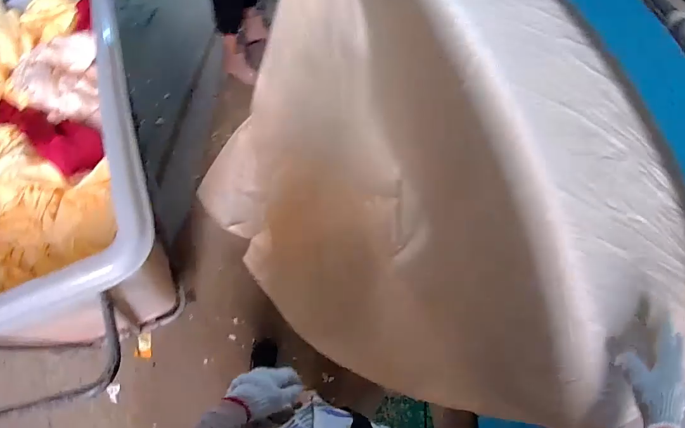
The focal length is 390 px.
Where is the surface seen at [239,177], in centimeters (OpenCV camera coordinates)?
(-42.5, -15.1, 157.1)

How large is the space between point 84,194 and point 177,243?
2.103 feet

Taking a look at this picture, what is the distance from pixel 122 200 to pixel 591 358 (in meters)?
0.781

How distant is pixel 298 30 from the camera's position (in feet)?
5.040

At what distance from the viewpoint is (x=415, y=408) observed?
1.297 metres

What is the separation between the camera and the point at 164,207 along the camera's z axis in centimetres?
148.4

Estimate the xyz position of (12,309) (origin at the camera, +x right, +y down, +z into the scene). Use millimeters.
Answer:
(-695, 216, 590)

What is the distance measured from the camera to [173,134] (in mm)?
1610

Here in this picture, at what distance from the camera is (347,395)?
1242 mm

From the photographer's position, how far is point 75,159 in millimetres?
816

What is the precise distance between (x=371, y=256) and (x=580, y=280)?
3.251ft

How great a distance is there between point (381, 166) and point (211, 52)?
108.2 centimetres

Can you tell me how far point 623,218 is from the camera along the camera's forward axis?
0.497 metres

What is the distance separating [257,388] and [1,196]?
903 millimetres

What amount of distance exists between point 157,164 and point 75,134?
727 mm

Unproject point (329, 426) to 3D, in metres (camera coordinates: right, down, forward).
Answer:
(-0.009, 0.269, 0.440)

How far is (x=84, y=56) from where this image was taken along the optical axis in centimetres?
92.8

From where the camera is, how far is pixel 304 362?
130.2 centimetres
